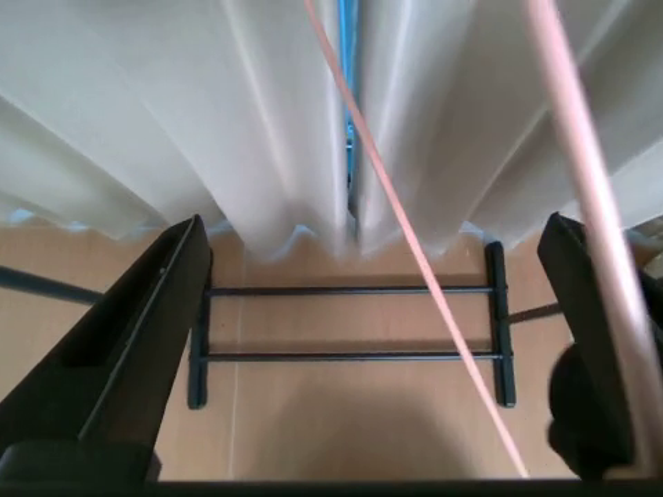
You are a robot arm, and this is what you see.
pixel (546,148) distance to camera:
72.6 cm.
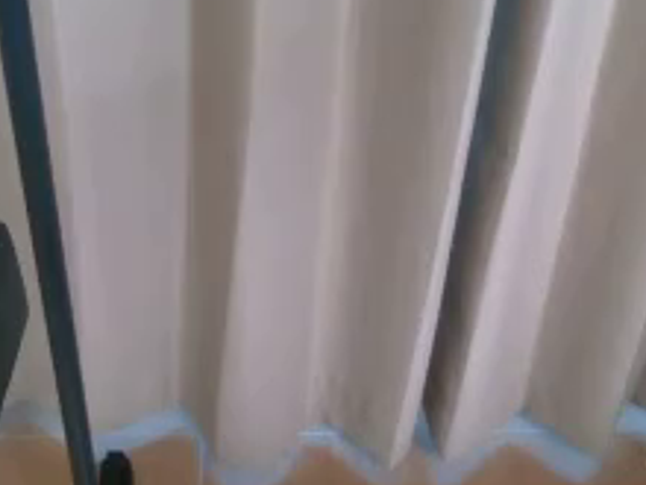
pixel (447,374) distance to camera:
113.3 cm.
